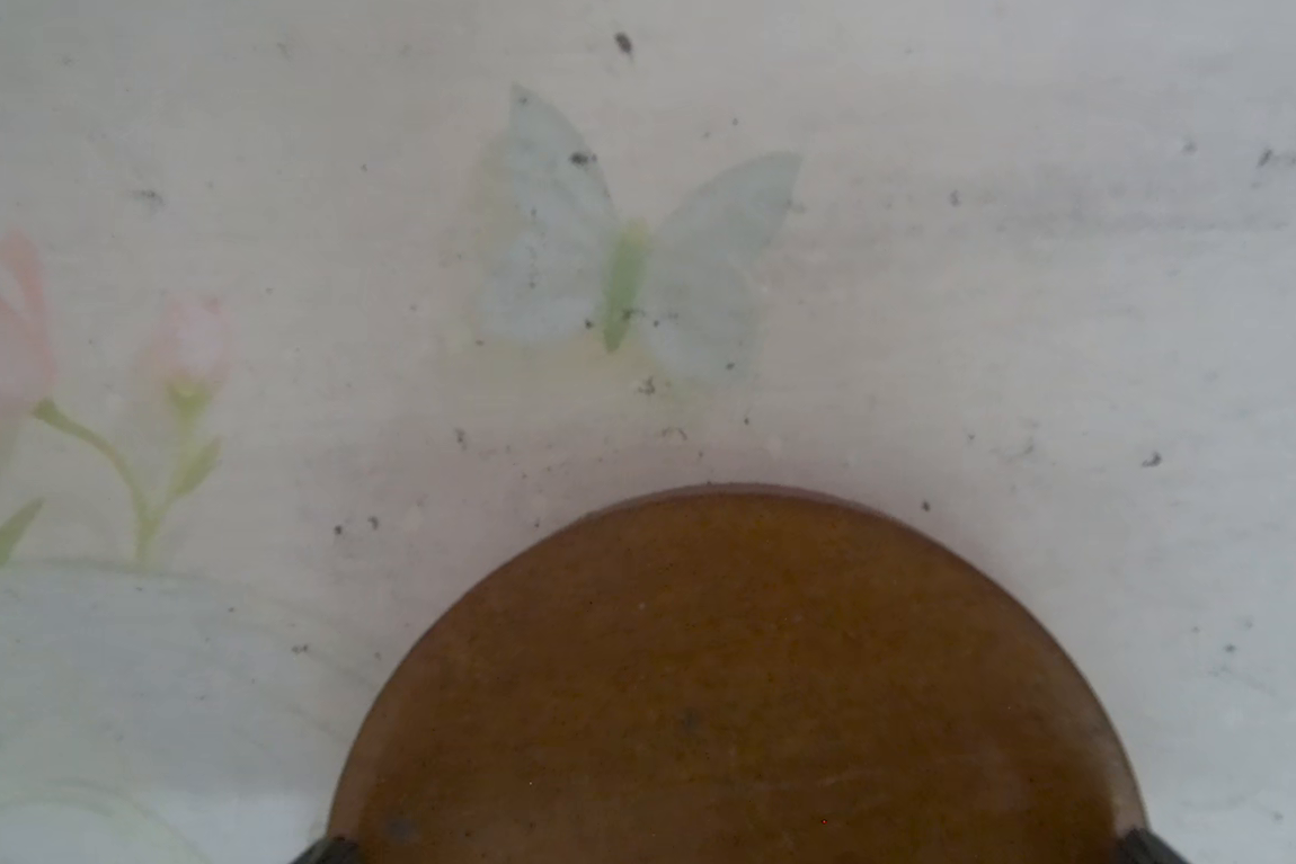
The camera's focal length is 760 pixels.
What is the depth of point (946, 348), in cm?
10.5
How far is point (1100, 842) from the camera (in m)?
0.097
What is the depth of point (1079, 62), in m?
0.102
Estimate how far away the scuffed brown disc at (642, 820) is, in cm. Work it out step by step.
True span ≈ 10.4 cm
Opposite edges: (333, 820), (1141, 820)
Span in pixels = 1141 − 333 = 808 px
Distance = focal length × true span / span in pixels = 760 × 10.4 / 808 = 9.8 cm
